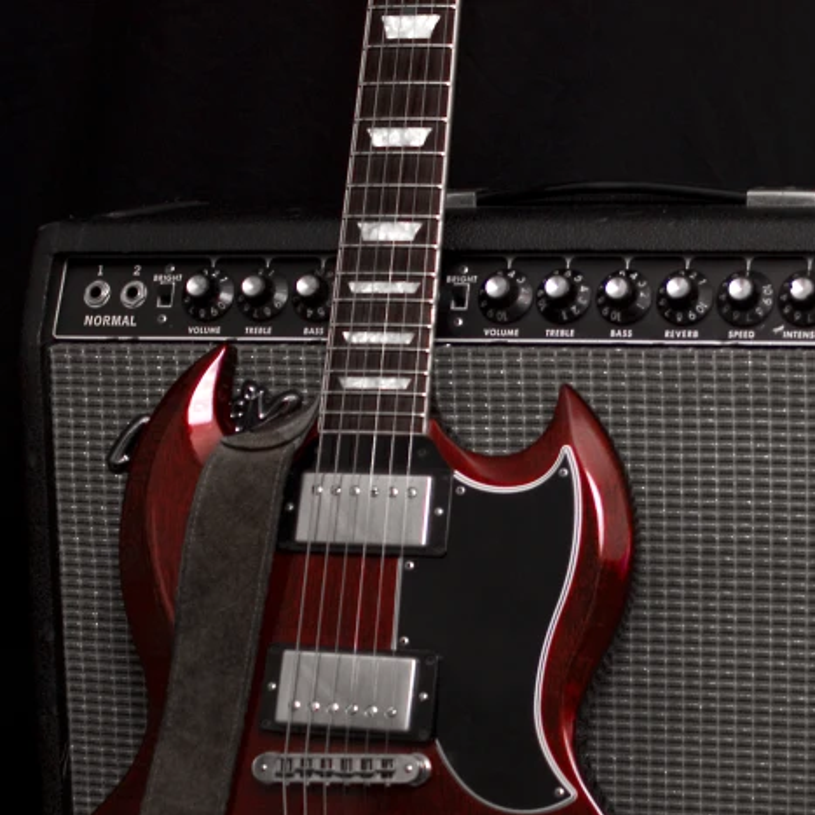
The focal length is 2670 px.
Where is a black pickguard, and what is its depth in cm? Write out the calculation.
Position in the image: (496, 632)
Edge pixels: (489, 803), (499, 493)
Size in the image = sqrt((499 - 489)^2 + (803 - 493)^2) = 310 px
Real size: about 17.3 cm
Distance from the camera = focal length * real size / size in the image = 2670 * 17.3 / 310 = 149.0 cm
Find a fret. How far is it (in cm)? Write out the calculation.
Position in the image: (388, 262)
Edge pixels: (339, 262), (433, 264)
Size in the image = sqrt((433 - 339)^2 + (264 - 262)^2) = 94 px
Real size: about 5.4 cm
Distance from the camera = focal length * real size / size in the image = 2670 * 5.4 / 94 = 153.4 cm
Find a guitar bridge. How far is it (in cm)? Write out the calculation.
Position in the image: (342, 768)
Edge pixels: (253, 768), (431, 770)
Size in the image = sqrt((431 - 253)^2 + (770 - 768)^2) = 178 px
Real size: about 9.9 cm
Distance from the camera = focal length * real size / size in the image = 2670 * 9.9 / 178 = 148.5 cm
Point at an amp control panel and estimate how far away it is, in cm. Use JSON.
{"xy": [639, 304], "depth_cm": 152.3}
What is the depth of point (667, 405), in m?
1.518
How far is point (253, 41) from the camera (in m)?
1.930
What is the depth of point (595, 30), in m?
1.881
